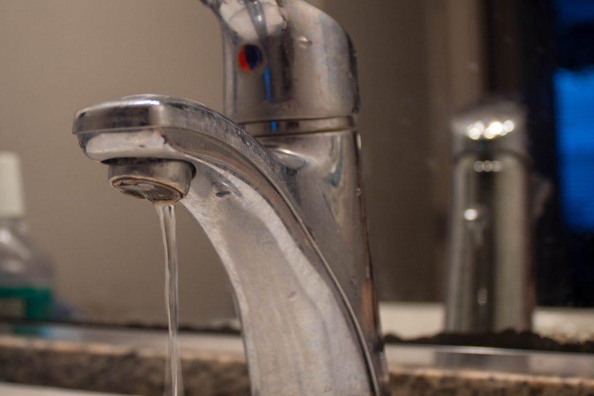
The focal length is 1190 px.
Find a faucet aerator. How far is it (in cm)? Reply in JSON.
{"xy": [151, 178], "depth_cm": 34.1}
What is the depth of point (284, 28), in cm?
39.5
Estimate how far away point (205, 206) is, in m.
0.369
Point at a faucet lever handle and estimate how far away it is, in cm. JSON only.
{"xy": [264, 35], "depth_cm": 39.7}
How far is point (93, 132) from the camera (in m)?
0.335
